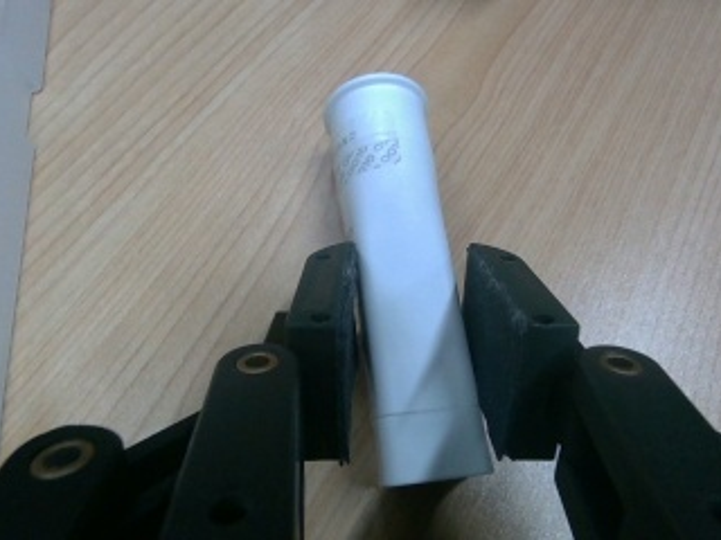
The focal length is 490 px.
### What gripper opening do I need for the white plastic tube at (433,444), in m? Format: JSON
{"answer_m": 0.017}

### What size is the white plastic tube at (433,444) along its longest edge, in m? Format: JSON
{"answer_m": 0.076}

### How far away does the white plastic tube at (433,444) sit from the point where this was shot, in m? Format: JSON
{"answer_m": 0.080}

